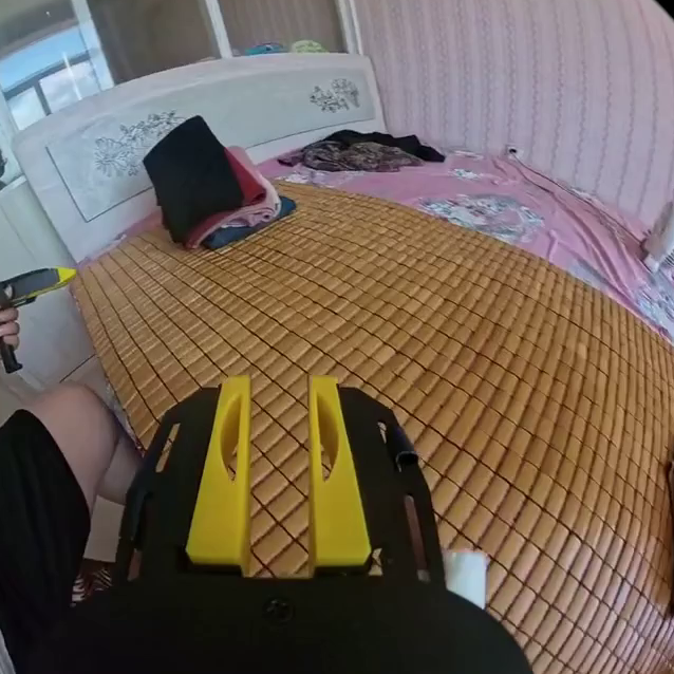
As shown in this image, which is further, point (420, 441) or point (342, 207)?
point (342, 207)

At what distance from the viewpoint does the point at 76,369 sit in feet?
3.106

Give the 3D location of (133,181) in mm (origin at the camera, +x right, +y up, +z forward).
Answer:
(-642, 550, 767)

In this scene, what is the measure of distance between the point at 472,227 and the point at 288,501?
68.8 centimetres

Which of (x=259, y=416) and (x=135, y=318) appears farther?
(x=135, y=318)

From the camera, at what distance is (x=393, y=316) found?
435 mm

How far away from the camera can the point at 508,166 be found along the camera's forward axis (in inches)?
43.43

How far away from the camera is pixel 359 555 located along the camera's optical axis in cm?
5.3

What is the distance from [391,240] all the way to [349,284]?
0.585 ft

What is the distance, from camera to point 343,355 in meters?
0.383

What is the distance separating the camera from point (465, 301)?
0.459 metres

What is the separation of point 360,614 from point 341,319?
15.75 inches

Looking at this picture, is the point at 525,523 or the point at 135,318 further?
the point at 135,318

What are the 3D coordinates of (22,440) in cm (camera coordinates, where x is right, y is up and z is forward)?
(-37.5, -11.3, 20.6)

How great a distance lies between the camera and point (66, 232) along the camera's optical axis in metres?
0.656

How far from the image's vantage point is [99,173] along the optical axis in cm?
67.2

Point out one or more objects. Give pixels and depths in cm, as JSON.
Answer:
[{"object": "bamboo mat", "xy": [448, 336], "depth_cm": 40.6}]

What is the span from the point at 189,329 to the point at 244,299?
10.2 centimetres
